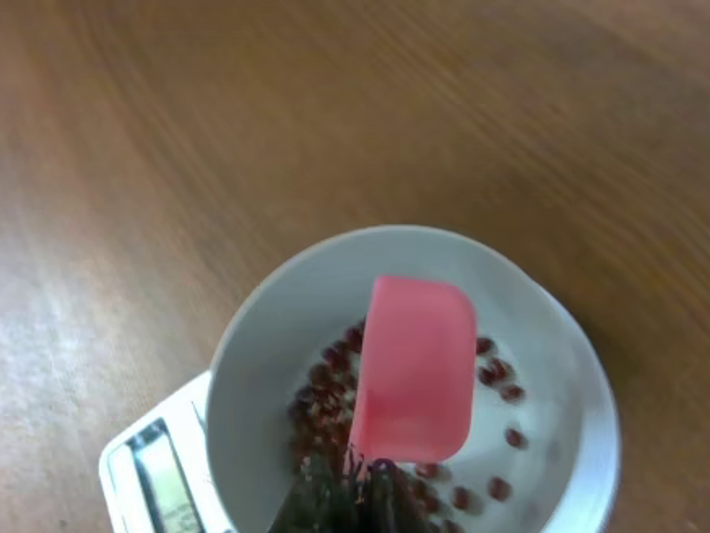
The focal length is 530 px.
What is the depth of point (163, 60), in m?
0.42
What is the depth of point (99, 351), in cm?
31.0
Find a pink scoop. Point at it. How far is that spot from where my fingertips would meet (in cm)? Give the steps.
Where the fingertips would meet: pixel (358, 485), depth ~ 9.5 cm
Pink scoop: pixel (413, 416), depth ~ 10.7 cm
Forward = object depth - fingertip depth = 10.7 - 9.5 = 1.2 cm
Right of the fingertips ~ 1.1 cm
Down from the fingertips ~ -0.9 cm
Distance = sqrt(forward**2 + right**2 + down**2) = sqrt(1.2**2 + 1.1**2 + (-0.9)**2) = 1.9 cm
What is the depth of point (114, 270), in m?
0.34
